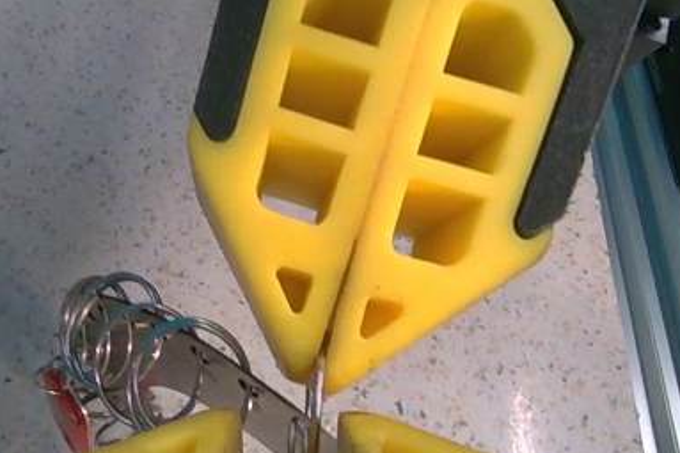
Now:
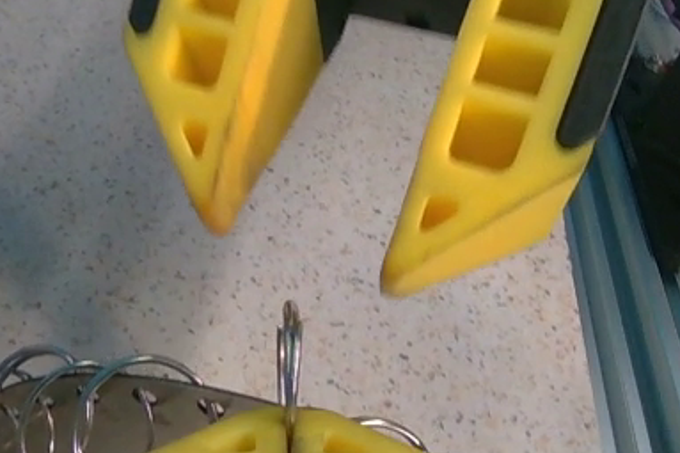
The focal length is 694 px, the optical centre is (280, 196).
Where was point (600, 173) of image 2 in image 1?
[626, 100]
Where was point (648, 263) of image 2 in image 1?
[675, 196]
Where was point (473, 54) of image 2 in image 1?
moved
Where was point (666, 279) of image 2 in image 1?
out of view
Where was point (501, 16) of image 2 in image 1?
moved
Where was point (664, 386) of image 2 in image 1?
out of view
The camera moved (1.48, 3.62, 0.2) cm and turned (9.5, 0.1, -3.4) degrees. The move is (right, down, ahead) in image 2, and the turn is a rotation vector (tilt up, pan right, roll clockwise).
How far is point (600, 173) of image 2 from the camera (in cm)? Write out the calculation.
Same point in image 1: (626, 100)
Lens distortion: small
Without the rotation = (626, 100) rotated by (-9.5, -0.1, 3.4) degrees = (624, 236)
Shift in y = 236 - 173 = 63 px
Pixels from centre = 236 - 196 = 40 px
Depth = (focal length × move down - pixels from centre × move ahead) / shift = (694 × 3.62 - 40 × 0.2) / 63 = (2512.28 - 8) / 63 = 2504.28 / 63 = 39.8 cm
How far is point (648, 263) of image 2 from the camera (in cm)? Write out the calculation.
Same point in image 1: (675, 196)
Lens distortion: small
Without the rotation = (675, 196) rotated by (-9.5, -0.1, 3.4) degrees = (676, 336)
Shift in y = 336 - 263 = 73 px
Pixels from centre = 336 - 196 = 140 px
Depth = (focal length × move down - pixels from centre × move ahead) / shift = (694 × 3.62 - 140 × 0.2) / 73 = (2512.28 - 28) / 73 = 2484.28 / 73 = 34.0 cm
